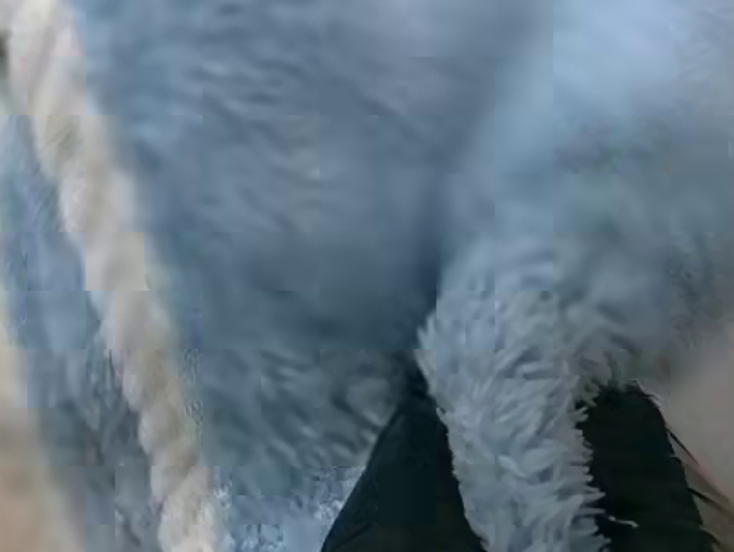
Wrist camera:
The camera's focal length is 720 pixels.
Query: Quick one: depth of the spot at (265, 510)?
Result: Roughly 8.5 centimeters.
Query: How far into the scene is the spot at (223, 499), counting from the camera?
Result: The depth is 8.7 centimeters.
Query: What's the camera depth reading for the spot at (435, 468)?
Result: 6.3 centimeters from the camera.
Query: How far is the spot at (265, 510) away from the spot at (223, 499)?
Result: 0.5 centimeters
